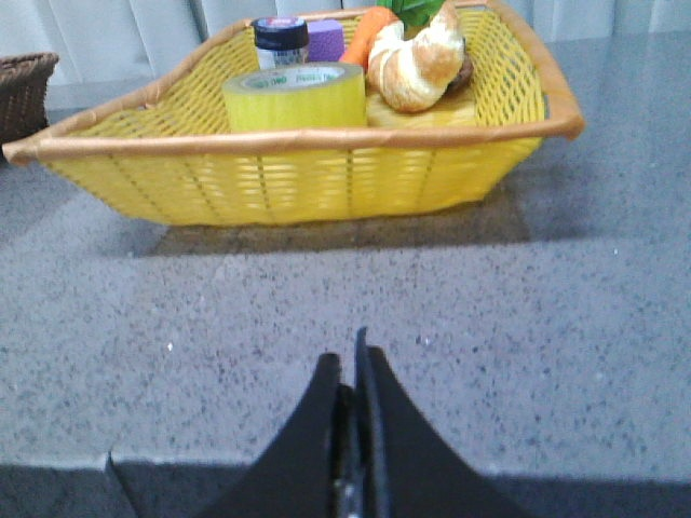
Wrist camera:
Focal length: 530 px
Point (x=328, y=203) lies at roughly 11.7 inches from the camera.
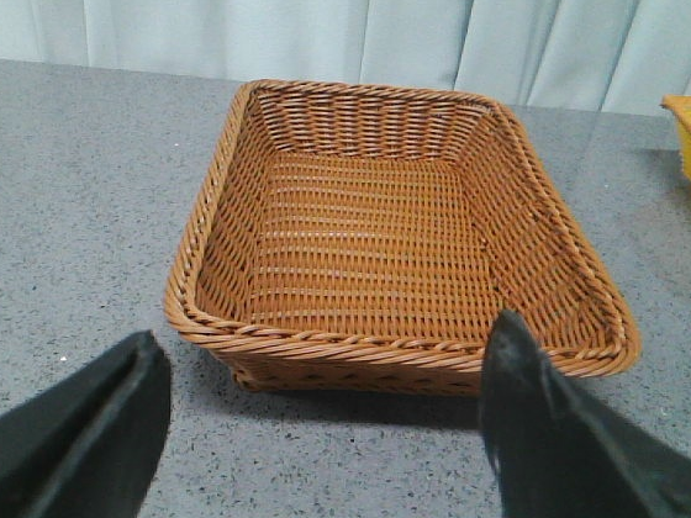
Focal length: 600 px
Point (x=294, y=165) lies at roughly 21.5 inches from the camera.
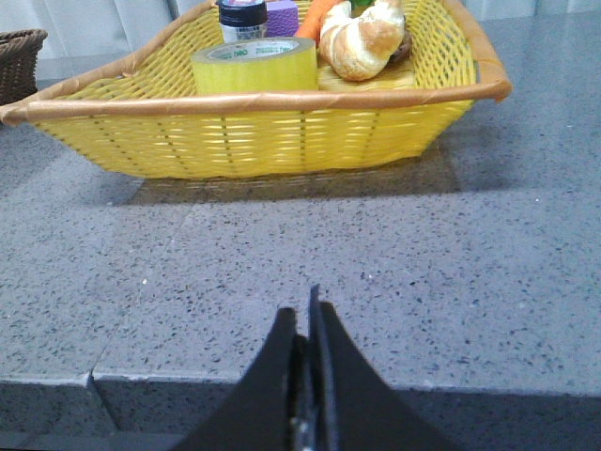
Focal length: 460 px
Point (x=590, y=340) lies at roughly 7.2 inches from the camera.
